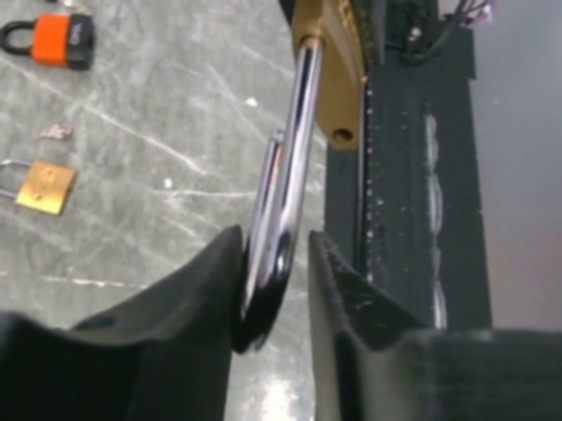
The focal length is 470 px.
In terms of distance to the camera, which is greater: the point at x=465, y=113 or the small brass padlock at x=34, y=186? The point at x=465, y=113
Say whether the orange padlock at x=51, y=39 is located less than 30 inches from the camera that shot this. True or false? True
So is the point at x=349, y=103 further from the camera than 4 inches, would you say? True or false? True
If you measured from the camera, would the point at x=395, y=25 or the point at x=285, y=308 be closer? The point at x=285, y=308
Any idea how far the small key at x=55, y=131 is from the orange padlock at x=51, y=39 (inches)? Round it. Around 3 inches
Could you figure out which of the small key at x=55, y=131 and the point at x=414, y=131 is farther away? The point at x=414, y=131
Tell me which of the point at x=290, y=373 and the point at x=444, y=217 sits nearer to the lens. The point at x=290, y=373
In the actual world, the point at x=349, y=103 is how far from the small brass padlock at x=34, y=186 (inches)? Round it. Around 11 inches
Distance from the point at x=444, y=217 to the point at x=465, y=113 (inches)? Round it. Around 5 inches
